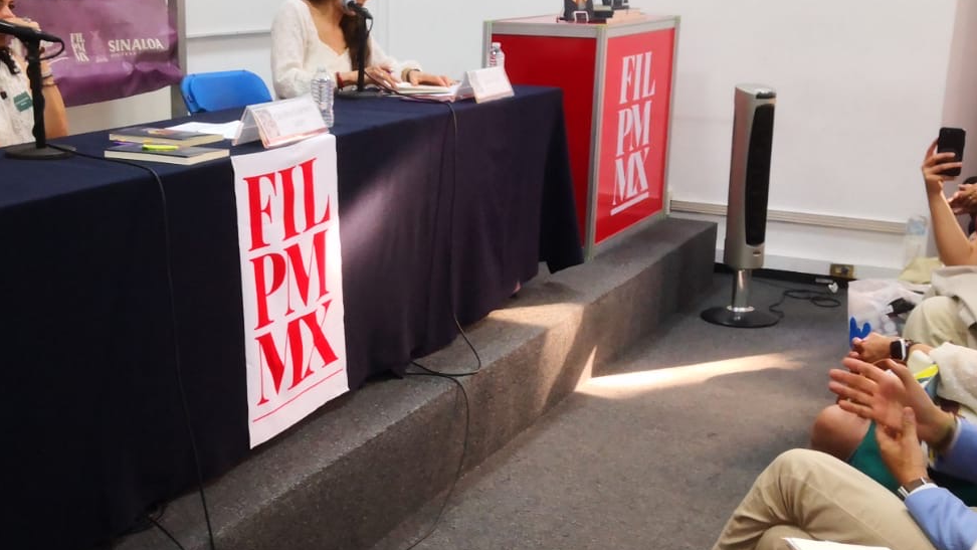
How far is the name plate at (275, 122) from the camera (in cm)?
228.3
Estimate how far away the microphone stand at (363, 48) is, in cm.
332.9
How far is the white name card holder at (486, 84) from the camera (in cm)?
319.9
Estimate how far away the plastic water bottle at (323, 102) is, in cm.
283.0
